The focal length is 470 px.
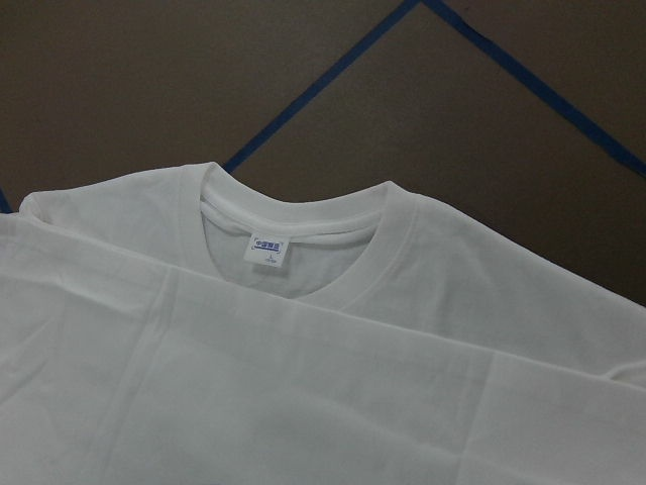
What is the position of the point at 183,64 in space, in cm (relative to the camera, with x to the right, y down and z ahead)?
(-12.6, -15.8, 41.6)

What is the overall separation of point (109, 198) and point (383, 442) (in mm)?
289

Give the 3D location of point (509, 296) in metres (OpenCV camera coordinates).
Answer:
(0.115, 0.035, 0.290)

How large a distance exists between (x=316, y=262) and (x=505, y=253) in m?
0.125

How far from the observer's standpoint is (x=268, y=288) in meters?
0.333

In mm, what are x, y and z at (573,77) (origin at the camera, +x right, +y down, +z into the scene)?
(169, -111, 315)

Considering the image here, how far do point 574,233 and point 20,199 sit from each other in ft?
1.516

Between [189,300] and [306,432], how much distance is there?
0.414ft

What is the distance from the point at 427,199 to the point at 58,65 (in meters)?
0.395

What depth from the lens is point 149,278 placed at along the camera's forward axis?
355 mm

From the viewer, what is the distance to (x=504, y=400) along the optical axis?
275mm

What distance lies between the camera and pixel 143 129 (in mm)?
410

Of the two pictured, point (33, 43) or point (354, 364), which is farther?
point (33, 43)

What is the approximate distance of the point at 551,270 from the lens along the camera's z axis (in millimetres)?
286

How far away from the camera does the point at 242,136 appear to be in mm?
379

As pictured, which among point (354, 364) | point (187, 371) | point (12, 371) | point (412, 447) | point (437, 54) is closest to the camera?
point (412, 447)

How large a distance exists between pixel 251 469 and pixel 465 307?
172mm

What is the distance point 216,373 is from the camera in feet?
1.057

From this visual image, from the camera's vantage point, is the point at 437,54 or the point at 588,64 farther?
the point at 437,54

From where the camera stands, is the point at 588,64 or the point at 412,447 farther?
the point at 588,64

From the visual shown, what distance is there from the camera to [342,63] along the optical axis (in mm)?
370

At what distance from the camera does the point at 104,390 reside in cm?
34.1

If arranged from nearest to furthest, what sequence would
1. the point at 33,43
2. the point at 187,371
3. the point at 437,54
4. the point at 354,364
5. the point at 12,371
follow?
1. the point at 354,364
2. the point at 187,371
3. the point at 437,54
4. the point at 12,371
5. the point at 33,43
